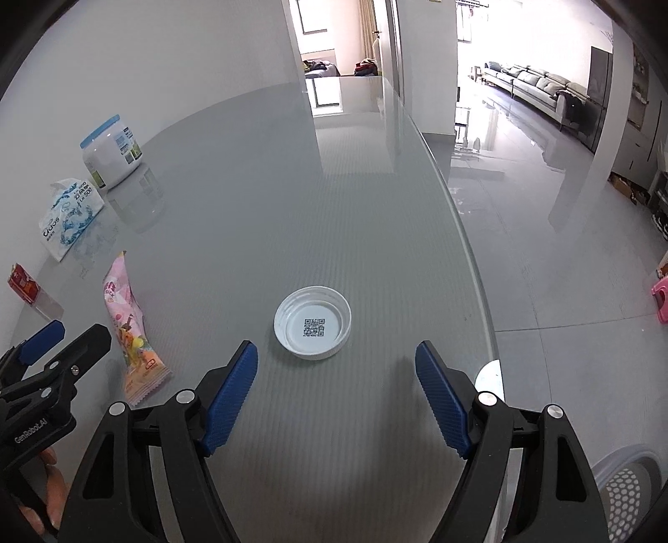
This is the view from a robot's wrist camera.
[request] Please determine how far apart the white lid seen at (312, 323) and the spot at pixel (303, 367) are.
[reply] About 0.9 inches.
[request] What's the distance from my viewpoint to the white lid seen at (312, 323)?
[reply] About 5.3 inches.
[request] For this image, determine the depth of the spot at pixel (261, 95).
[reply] About 23.9 inches.
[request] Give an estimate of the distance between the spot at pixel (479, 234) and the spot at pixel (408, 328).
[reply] About 49.9 inches.
